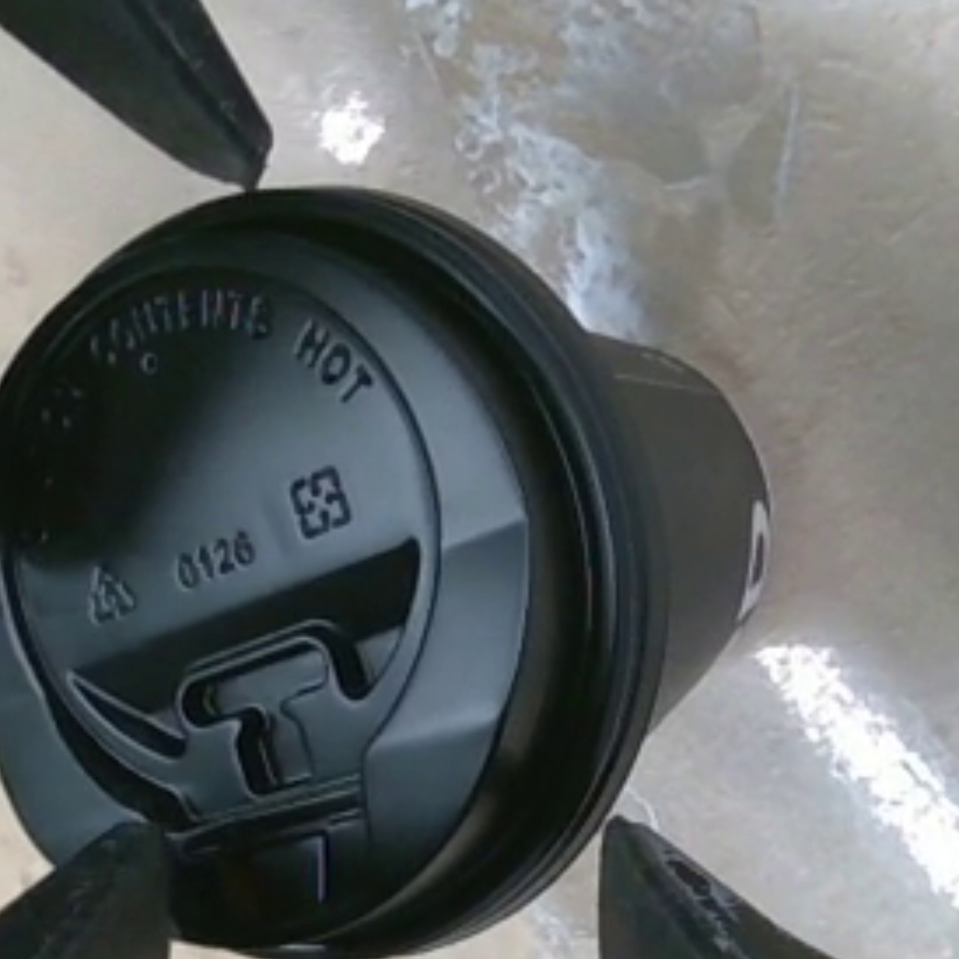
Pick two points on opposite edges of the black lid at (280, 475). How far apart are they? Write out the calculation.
Physical size ~ 8.4 cm
Endpoints: (230, 200), (368, 955)
Size in pixels = sqrt((368 - 230)**2 + (955 - 200)**2) = 768 px
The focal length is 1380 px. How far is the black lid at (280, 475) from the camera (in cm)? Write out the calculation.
Depth = focal length * physical size / size in pixels = 1380 * 8.4 / 768 = 15.1 cm
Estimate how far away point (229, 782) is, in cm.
15.4
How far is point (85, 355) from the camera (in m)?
0.16
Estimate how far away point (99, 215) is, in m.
0.30
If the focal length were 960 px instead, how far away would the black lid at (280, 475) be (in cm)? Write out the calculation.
Depth = focal length * physical size / size in pixels = 960 * 8.4 / 768 = 10.5 cm
